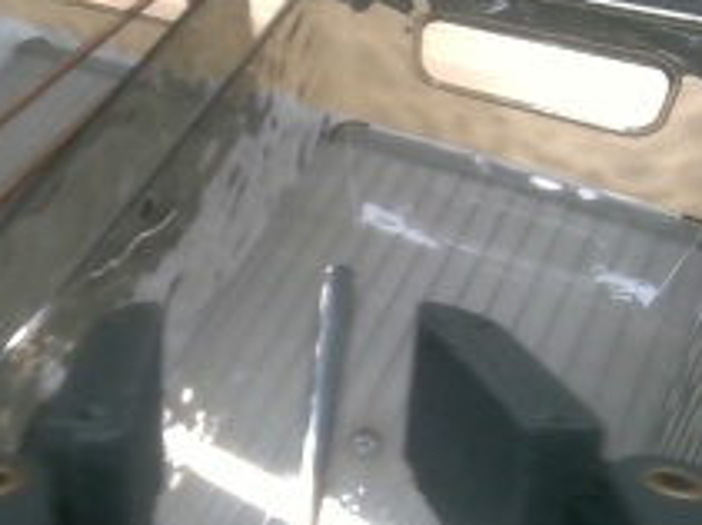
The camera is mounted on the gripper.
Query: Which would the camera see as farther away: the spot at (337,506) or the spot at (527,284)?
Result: The more distant is the spot at (527,284).
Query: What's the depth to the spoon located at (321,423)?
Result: About 9.4in.
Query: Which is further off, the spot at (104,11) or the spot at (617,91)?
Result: The spot at (104,11), by depth.
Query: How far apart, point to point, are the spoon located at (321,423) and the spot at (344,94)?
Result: Looks like 5.5in.
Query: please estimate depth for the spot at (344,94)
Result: It's about 12.0in away.
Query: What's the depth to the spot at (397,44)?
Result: It's 11.0in away.
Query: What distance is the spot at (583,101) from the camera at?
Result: 10.5in, roughly.
